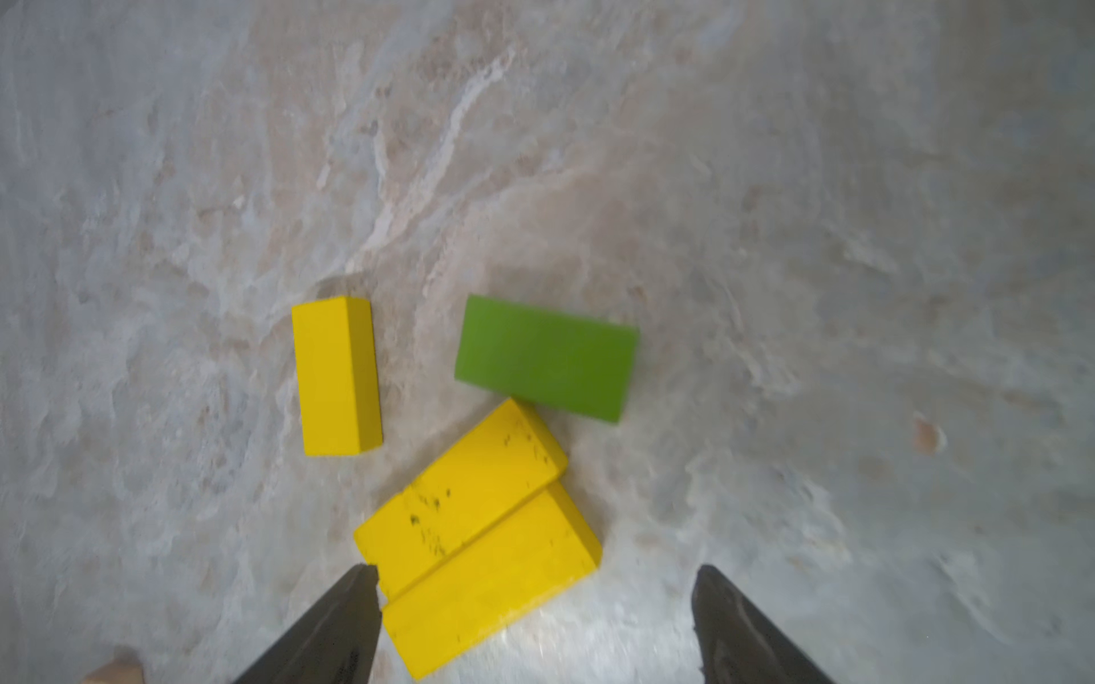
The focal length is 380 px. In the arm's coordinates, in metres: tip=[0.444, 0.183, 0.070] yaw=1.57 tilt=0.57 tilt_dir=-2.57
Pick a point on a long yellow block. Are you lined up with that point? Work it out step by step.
Long yellow block: at (538, 552)
Spot straight below the gripper: (569, 522)
Gap right in the image: about -0.011 m
Gap up in the image: about -0.012 m
Image right, in the arm's axes = (cos(yaw), sin(yaw)) = (cos(1.57), sin(1.57)) = (0.001, 1.000)
Image up, in the arm's axes = (-sin(yaw), cos(yaw)) = (-1.000, 0.001)
Move = gap right * image right + gap up * image up = -0.011 * (0.001, 1.000) + (-0.012) * (-1.000, 0.001) = (0.012, -0.011) m
Target = tip + move = (0.444, 0.183) + (0.012, -0.011) = (0.456, 0.172) m
Distance to move = sqrt(0.012^2 + (-0.011)^2) = 0.016 m
Lined up (within 0.02 m)? 0.016 < 0.02, so yes
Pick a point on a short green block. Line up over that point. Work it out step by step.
Short green block: at (556, 359)
Spot straight below the gripper: (569, 522)
Gap right in the image: about -0.004 m
Gap up in the image: about 0.051 m
Image right, in the arm's axes = (cos(yaw), sin(yaw)) = (cos(1.57), sin(1.57)) = (0.001, 1.000)
Image up, in the arm's axes = (-sin(yaw), cos(yaw)) = (-1.000, 0.001)
Move = gap right * image right + gap up * image up = -0.004 * (0.001, 1.000) + 0.051 * (-1.000, 0.001) = (-0.051, -0.004) m
Target = tip + move = (0.444, 0.183) + (-0.051, -0.004) = (0.393, 0.179) m
Distance to move = sqrt((-0.051)^2 + (-0.004)^2) = 0.051 m
Lined up before the move (within 0.02 m)? 0.051 >= 0.02, so no
